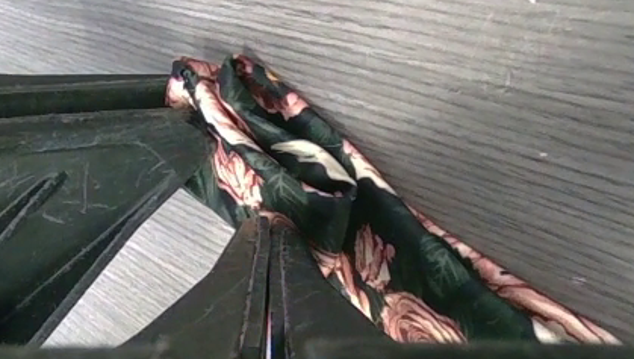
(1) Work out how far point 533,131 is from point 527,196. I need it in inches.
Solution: ~0.5 in
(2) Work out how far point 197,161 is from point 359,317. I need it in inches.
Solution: ~2.9 in
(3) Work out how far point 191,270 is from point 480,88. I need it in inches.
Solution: ~4.9 in
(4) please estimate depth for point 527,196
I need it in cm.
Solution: ~11.7 cm
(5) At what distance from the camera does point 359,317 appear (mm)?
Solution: ~92 mm
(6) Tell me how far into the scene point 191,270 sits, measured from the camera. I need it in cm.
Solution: ~20.9 cm
